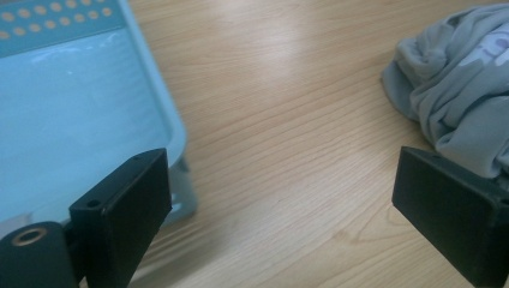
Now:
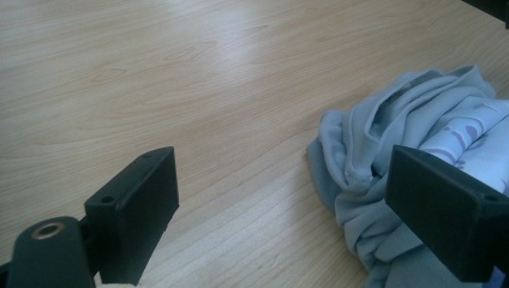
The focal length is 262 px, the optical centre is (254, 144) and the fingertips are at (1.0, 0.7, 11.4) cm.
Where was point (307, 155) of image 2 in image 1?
[382, 78]
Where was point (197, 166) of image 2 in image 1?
[295, 82]
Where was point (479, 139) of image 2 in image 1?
out of view
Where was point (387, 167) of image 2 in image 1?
[456, 54]
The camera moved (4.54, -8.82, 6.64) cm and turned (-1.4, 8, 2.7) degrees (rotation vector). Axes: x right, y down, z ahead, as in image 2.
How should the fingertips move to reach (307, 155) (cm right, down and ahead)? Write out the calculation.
In image 1: (382, 78)
Lens distortion: small
Without the rotation = (382, 78) rotated by (1.4, -8, -2.7) degrees = (337, 70)
Shift in y = 70 - 155 = -85 px
Pixels from centre = 70 - 144 = -74 px
Depth = (focal length × move down - pixels from centre × move ahead) / shift = (262 × (-8.82) - (-74) × 6.64) / (-85) = (-2310.84 - (-491.36)) / (-85) = -1819.48 / (-85) = 21.4 cm
Right of the camera = (x - centre x) × depth / focal length = (307 - 254) × 21.4 / 262 = 4.3 cm
Down from the camera = (y - centre y) × depth / focal length = (155 - 144) × 21.4 / 262 = 0.9 cm
Offset = (right, down, depth) - fingertips = (4.3, 0.9, 21.4) - (1.0, 0.7, 11.4) = (3.3, 0.2, 10.0) cm
Would closing now pinch that exact spot? no
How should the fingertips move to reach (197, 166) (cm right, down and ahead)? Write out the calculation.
In image 1: (295, 82)
Lens distortion: small
Without the rotation = (295, 82) rotated by (1.4, -8, -2.7) degrees = (255, 75)
Shift in y = 75 - 166 = -91 px
Pixels from centre = 75 - 144 = -69 px
Depth = (focal length × move down - pixels from centre × move ahead) / shift = (262 × (-8.82) - (-69) × 6.64) / (-91) = (-2310.84 - (-458.16)) / (-91) = -1852.68 / (-91) = 20.4 cm
Right of the camera = (x - centre x) × depth / focal length = (197 - 254) × 20.4 / 262 = -4.4 cm
Down from the camera = (y - centre y) × depth / focal length = (166 - 144) × 20.4 / 262 = 1.7 cm
Offset = (right, down, depth) - fingertips = (-4.4, 1.7, 20.4) - (1.0, 0.7, 11.4) = (-5.4, 1.0, 9.0) cm
Would closing now pinch that exact spot? no
